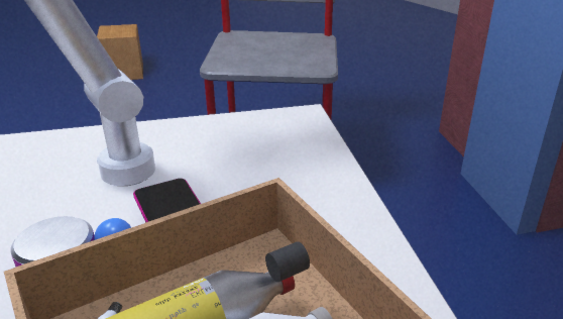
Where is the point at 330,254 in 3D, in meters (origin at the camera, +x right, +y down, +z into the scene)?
(0.054, 0.105, 0.578)

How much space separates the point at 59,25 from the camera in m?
0.644

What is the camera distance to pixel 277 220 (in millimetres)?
677

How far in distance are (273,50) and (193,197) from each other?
46.16 inches

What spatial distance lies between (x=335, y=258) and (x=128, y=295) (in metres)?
0.228

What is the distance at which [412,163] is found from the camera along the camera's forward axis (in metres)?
2.057

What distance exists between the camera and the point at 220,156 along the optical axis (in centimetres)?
84.3

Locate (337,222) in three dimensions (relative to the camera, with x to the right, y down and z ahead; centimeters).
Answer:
(7.5, 8.4, 69.7)

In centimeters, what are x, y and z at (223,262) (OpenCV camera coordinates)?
(-6.8, 12.2, 63.3)

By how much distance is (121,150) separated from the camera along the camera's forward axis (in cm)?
76.2

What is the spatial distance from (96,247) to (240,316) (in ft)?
0.555

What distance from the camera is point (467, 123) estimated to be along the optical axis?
202.0 centimetres

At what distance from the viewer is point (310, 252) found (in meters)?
0.621

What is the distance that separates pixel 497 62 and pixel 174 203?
130.8cm

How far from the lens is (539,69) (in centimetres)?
145.4

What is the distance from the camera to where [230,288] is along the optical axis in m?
0.509
